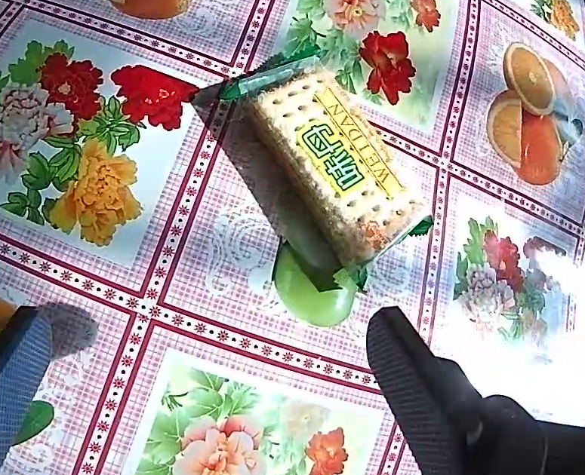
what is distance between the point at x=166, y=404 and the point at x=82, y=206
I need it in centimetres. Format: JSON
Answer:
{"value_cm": 8.8}
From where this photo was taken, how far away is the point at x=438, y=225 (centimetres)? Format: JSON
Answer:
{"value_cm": 24.0}
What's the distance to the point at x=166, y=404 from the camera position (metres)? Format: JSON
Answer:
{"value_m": 0.170}
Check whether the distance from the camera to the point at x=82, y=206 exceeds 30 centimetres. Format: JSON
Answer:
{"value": false}
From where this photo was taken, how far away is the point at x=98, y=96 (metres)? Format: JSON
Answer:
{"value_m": 0.194}
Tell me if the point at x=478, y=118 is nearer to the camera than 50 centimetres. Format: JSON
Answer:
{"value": true}
